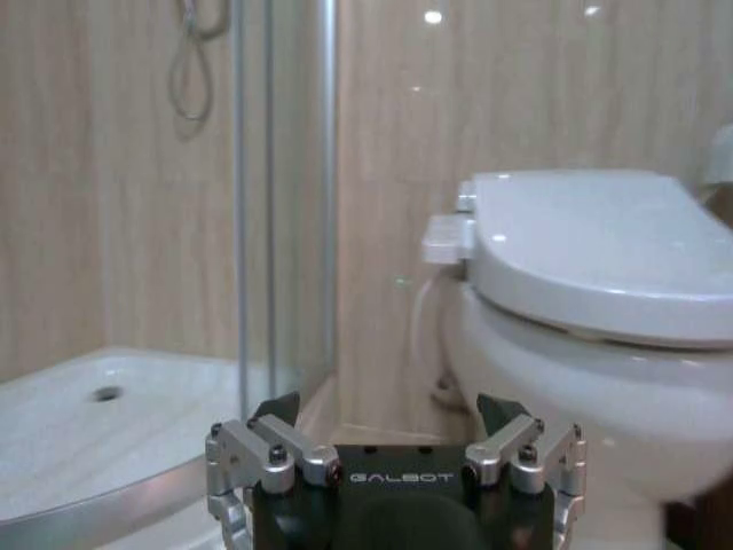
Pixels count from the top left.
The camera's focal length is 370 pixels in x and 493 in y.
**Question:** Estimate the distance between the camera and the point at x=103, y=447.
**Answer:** 0.835 m

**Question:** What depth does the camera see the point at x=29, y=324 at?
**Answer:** 1.040 m

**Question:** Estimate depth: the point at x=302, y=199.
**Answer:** 1.101 m

